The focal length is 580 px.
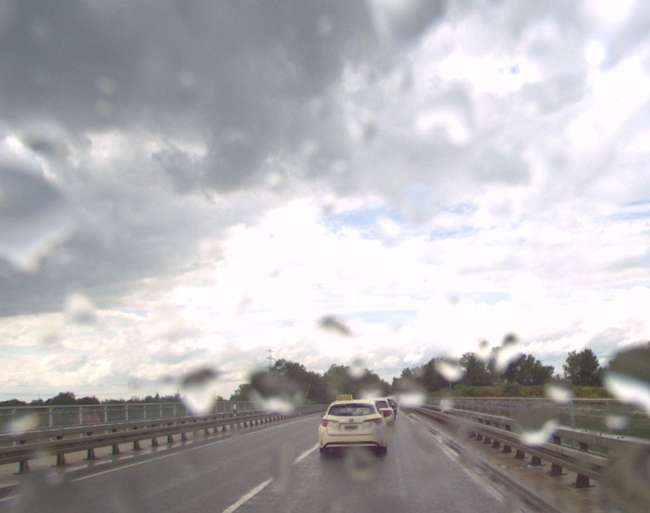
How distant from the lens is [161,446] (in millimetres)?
17789

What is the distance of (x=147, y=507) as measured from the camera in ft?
25.8

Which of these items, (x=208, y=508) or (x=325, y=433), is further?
(x=325, y=433)

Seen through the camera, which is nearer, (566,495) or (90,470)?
(566,495)

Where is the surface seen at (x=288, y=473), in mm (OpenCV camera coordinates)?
(-732, 4214, 11062)

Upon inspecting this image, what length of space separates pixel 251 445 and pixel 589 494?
12.9 meters

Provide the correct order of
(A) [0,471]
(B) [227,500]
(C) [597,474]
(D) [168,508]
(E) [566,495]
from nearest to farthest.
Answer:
1. (C) [597,474]
2. (E) [566,495]
3. (D) [168,508]
4. (B) [227,500]
5. (A) [0,471]

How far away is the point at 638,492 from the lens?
530 centimetres

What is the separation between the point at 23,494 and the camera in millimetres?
9380

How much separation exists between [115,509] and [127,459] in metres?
6.88

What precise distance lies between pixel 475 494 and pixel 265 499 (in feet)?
10.2

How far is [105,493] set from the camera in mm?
9069

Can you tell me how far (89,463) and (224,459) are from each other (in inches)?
120

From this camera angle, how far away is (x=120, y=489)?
374 inches

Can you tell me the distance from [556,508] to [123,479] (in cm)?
796

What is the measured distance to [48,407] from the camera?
18509 millimetres

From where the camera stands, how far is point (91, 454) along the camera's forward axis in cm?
1417

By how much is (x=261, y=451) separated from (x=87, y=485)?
6.80 metres

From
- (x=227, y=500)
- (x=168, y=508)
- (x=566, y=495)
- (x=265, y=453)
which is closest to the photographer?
(x=566, y=495)

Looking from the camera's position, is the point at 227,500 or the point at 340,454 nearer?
the point at 227,500

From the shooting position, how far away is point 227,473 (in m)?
11.3

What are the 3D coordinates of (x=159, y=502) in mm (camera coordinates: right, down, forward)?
(-2418, 3518, 8179)

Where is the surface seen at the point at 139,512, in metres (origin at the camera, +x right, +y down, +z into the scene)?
(-2.43, 3.28, 7.32)
